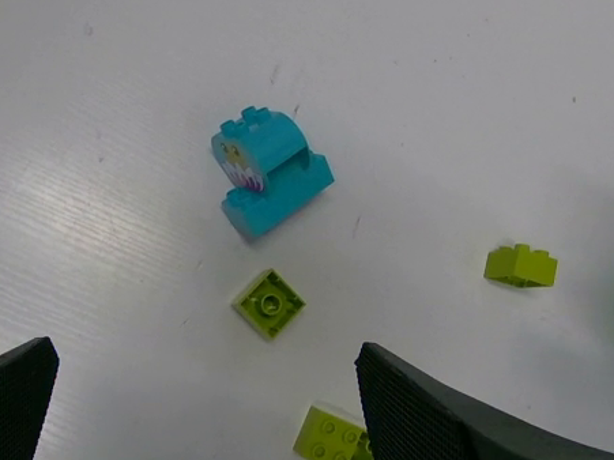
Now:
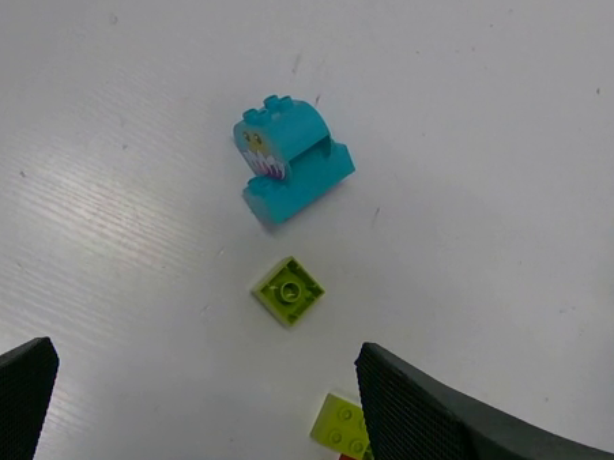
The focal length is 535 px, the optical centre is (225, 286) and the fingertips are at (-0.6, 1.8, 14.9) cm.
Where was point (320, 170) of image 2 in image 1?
[299, 182]
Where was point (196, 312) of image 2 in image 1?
[176, 326]
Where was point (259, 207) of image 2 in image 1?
[238, 219]
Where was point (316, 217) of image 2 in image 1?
[296, 228]
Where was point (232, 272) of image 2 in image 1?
[211, 285]
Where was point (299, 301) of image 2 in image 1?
[279, 314]
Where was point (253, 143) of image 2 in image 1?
[231, 155]
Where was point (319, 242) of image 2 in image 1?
[299, 254]
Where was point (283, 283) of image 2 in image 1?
[264, 296]
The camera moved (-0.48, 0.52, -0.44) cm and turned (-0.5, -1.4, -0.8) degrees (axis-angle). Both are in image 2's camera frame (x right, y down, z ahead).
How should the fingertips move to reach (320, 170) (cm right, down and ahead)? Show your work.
Same point in image 1: (299, 182)
Lens distortion: small
With the camera's turn undone = (299, 182) rotated by (0.5, 1.4, 0.8) degrees = (314, 178)
Shift in y = 178 - 170 = 8 px, too small to triangulate
Depth by eye ≈ 32.4 cm
Right of the camera = (x - centre x) * depth / focal length = (320 - 225) * 32.4 / 535 = 5.8 cm
Down from the camera = (y - centre y) * depth / focal length = (170 - 286) * 32.4 / 535 = -7.0 cm
From the fingertips = (right, down, depth) - fingertips = (5.8, -7.0, 32.4) - (-0.6, 1.8, 14.9) = (6.4, -8.8, 17.5) cm
If I closed now, would that point be between the fingertips? no
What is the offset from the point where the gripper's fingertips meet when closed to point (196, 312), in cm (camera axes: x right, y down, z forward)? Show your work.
Same point in image 1: (176, 326)
Lens distortion: small
With the camera's turn undone = (176, 326) rotated by (0.5, 1.4, 0.8) degrees = (189, 321)
Shift in y = 321 - 312 = 9 px, too small to triangulate
Depth by eye ≈ 34.5 cm
Right of the camera = (x - centre x) * depth / focal length = (196 - 225) * 34.5 / 535 = -1.9 cm
Down from the camera = (y - centre y) * depth / focal length = (312 - 286) * 34.5 / 535 = 1.7 cm
From the fingertips = (right, down, depth) - fingertips = (-1.9, 1.7, 34.5) - (-0.6, 1.8, 14.9) = (-1.3, -0.1, 19.6) cm
If I closed now, would that point be between the fingertips? no
